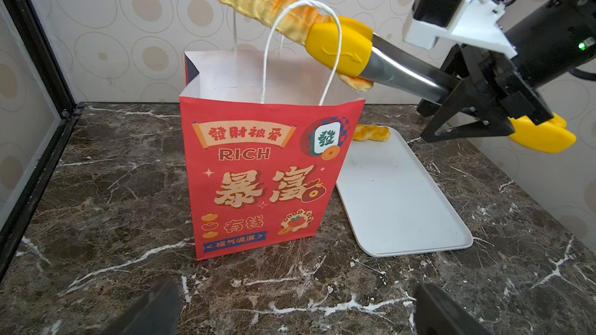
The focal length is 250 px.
<question>How far forward of the tool tip is the paper bag at pixel 258,171, along the tool axis? A rough figure will do.</question>
<answer>21 centimetres.</answer>
<question>Determine the left-right offset of the paper bag at pixel 258,171 from the fingertips. A rough figure will do.</question>
<answer>Left 5 centimetres.</answer>
